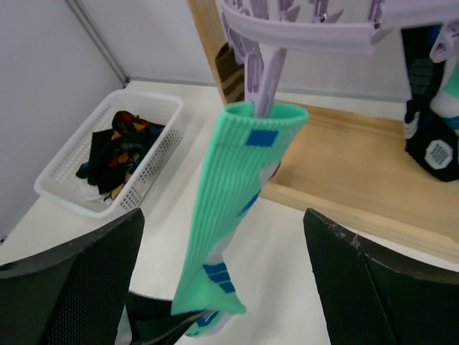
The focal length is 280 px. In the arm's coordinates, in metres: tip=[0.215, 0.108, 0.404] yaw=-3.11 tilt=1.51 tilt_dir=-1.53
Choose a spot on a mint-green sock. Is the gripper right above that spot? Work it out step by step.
Mint-green sock: at (247, 146)
Going straight down, the gripper lands at: (284, 326)
Offset right in the image ≈ 0.011 m (as if seen from straight overhead; perspective puts the point's pixel left of the landing spot)
Offset up in the image ≈ 0.071 m
Image right, in the arm's axes = (cos(yaw), sin(yaw)) = (cos(-3.11), sin(-3.11)) = (-1.000, -0.032)
Image up, in the arm's axes = (-sin(yaw), cos(yaw)) = (0.032, -1.000)
Move = offset right * image right + offset up * image up = 0.011 * (-1.000, -0.032) + 0.071 * (0.032, -1.000) = (-0.009, -0.071) m
Goal = tip + move = (0.215, 0.108) + (-0.009, -0.071) = (0.206, 0.037) m
Distance to move = sqrt((-0.009)^2 + (-0.071)^2) = 0.072 m
Lined up (within 0.02 m)? 0.072 >= 0.02, so no
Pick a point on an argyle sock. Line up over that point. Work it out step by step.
Argyle sock: at (445, 103)
Going straight down, the gripper lands at: (284, 326)
Offset right in the image ≈ 0.282 m
Offset up in the image ≈ 0.253 m
Image right, in the arm's axes = (cos(yaw), sin(yaw)) = (cos(-3.11), sin(-3.11)) = (-1.000, -0.032)
Image up, in the arm's axes = (-sin(yaw), cos(yaw)) = (0.032, -1.000)
Move = offset right * image right + offset up * image up = 0.282 * (-1.000, -0.032) + 0.253 * (0.032, -1.000) = (-0.274, -0.262) m
Goal = tip + move = (0.215, 0.108) + (-0.274, -0.262) = (-0.059, -0.154) m
Distance to move = sqrt((-0.274)^2 + (-0.262)^2) = 0.379 m
Already lined up (within 0.02 m)? 0.379 >= 0.02, so no
